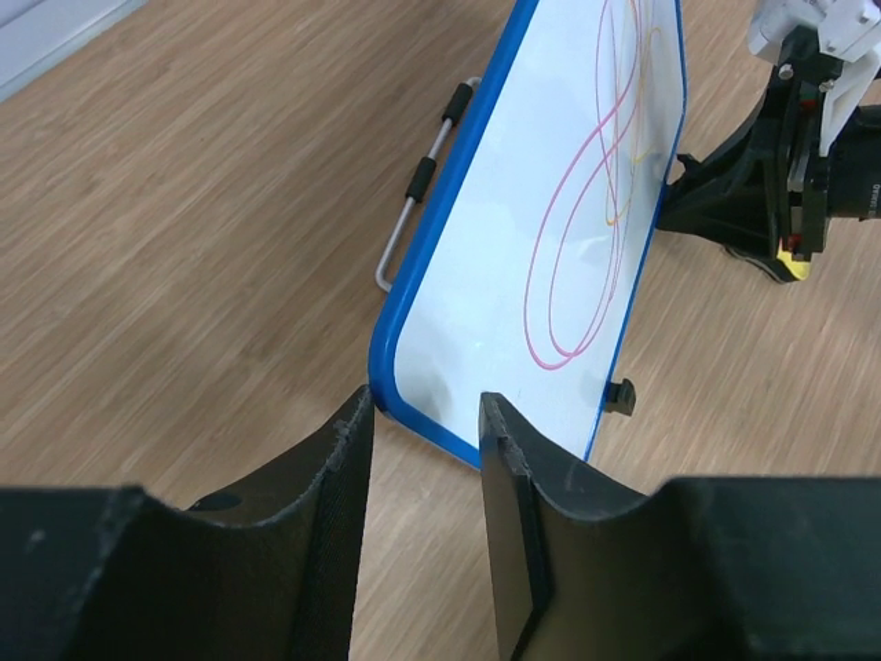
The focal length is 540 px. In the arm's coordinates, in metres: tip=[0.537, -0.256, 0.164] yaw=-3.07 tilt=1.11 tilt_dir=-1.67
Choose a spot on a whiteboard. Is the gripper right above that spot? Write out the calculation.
Whiteboard: pixel (510, 302)
Spot straight below the gripper: (421, 401)
Gap right in the image ~ 0.040 m
Gap up in the image ~ 0.038 m
Image right, in the arm's axes = (cos(yaw), sin(yaw)) = (cos(-3.07), sin(-3.07)) = (-0.997, -0.072)
Image up, in the arm's axes = (-sin(yaw), cos(yaw)) = (0.072, -0.997)
Move = gap right * image right + gap up * image up = 0.040 * (-0.997, -0.072) + 0.038 * (0.072, -0.997) = (-0.037, -0.041) m
New position = tip + move = (0.537, -0.256) + (-0.037, -0.041) = (0.500, -0.297) m
Length of the move = sqrt((-0.037)**2 + (-0.041)**2) = 0.055 m
Lined up (within 0.02 m)? 0.055 >= 0.02, so no
